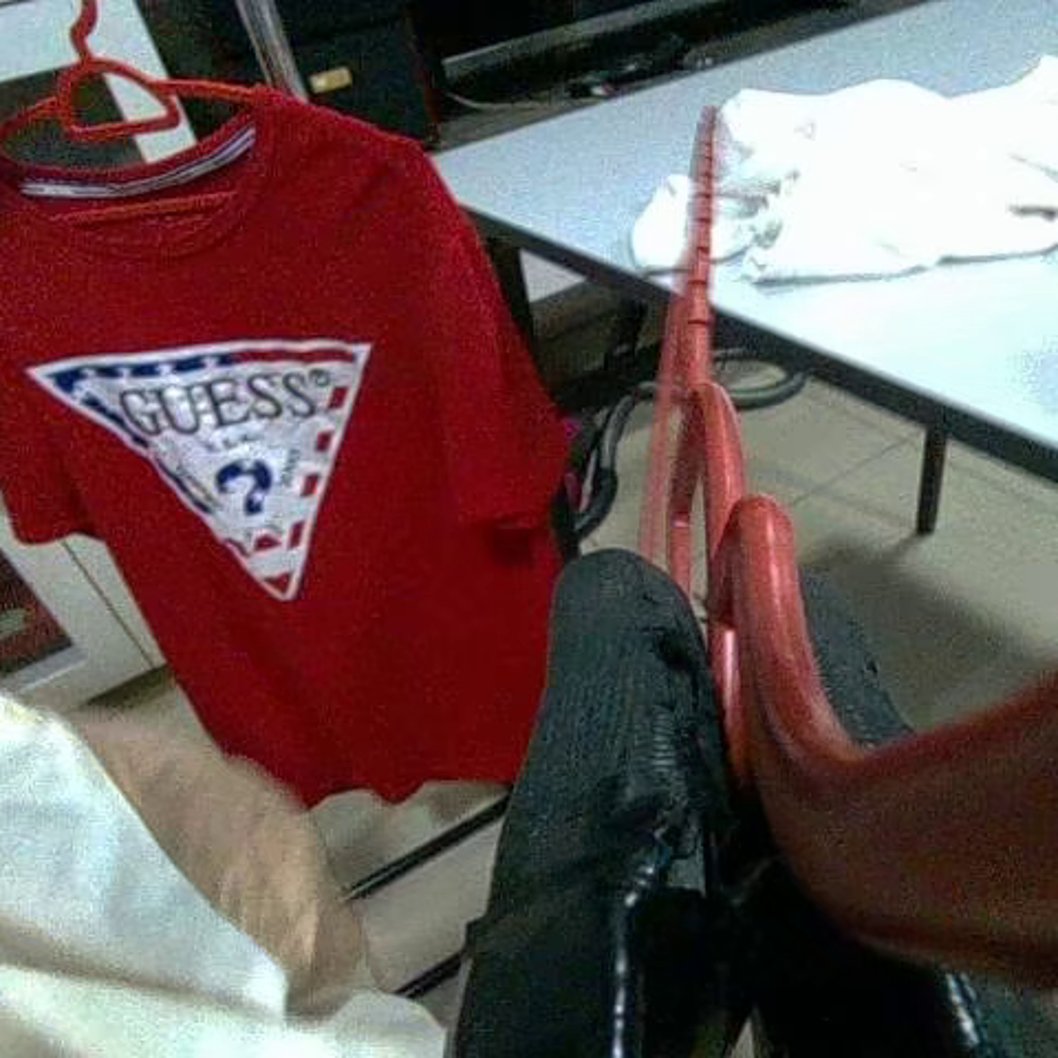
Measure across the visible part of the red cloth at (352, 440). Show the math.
True size ≈ 39.9 cm
Edge pixels: (9, 508), (547, 402)
Size in pixels = sqrt((547 - 9)^2 + (508 - 402)^2) = 548 px
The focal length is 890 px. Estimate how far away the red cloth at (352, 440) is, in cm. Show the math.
Depth = focal length * true size / size in pixels = 890 * 39.9 / 548 = 64.8 cm
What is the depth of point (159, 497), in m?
0.68
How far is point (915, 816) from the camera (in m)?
0.06
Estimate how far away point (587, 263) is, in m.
0.55
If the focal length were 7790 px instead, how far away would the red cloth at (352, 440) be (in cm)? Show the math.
Depth = focal length * true size / size in pixels = 7790 * 39.9 / 548 = 567.2 cm
